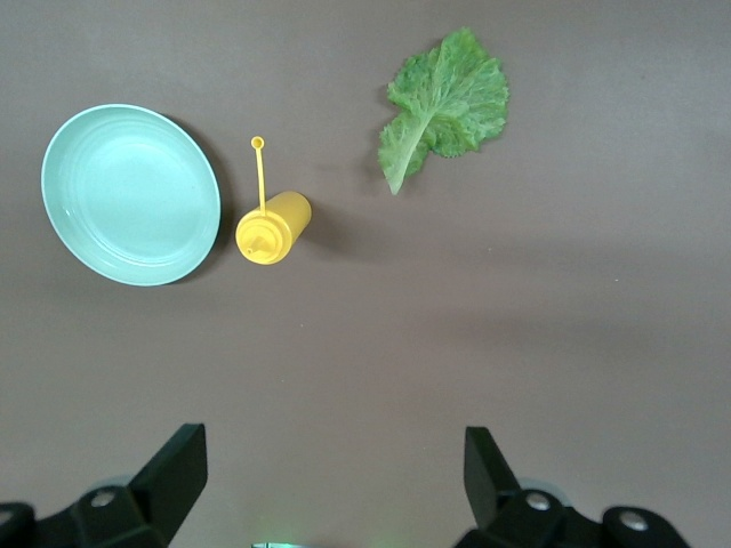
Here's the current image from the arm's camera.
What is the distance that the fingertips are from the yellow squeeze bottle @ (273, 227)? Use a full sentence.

The distance from the fingertips to the yellow squeeze bottle @ (273, 227) is 23.2 cm.

